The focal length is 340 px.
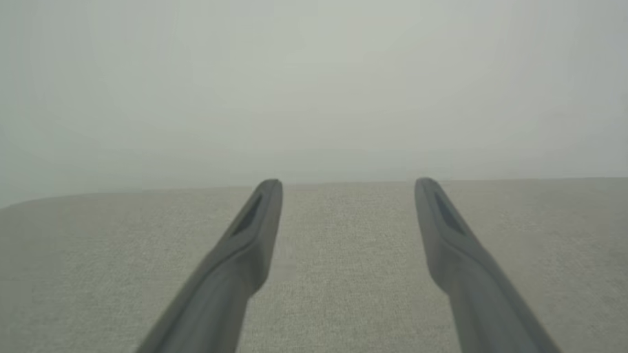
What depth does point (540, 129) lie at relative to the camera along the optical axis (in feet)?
2.047

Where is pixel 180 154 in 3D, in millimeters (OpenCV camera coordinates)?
(-230, -39, 624)

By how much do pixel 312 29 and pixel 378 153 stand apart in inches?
9.73

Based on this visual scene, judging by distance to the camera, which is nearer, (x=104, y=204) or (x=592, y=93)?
(x=104, y=204)

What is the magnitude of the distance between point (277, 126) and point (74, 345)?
41.9cm

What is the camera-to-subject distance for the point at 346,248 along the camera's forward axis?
33.8 cm

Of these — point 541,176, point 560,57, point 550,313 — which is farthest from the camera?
point 541,176

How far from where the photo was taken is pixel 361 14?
0.529 meters

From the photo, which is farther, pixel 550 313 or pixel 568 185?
pixel 568 185

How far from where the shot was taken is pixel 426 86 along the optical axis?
58.0 centimetres

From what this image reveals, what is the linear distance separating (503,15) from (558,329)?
0.513m

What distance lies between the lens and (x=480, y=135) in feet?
2.047

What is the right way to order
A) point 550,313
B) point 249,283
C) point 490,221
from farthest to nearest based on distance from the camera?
1. point 490,221
2. point 550,313
3. point 249,283

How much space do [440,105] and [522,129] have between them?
0.619 feet

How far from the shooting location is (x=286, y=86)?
575 millimetres

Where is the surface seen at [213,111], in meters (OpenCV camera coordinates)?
(-0.166, -0.111, 0.592)

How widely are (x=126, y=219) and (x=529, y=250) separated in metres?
0.438

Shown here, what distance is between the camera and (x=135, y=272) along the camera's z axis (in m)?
0.321

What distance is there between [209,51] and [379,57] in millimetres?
273

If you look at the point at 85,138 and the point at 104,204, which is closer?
the point at 104,204

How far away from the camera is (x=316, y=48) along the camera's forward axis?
0.550 meters

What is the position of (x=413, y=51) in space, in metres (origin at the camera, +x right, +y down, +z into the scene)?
(0.169, -0.215, 0.555)

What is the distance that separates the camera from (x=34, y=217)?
424 millimetres
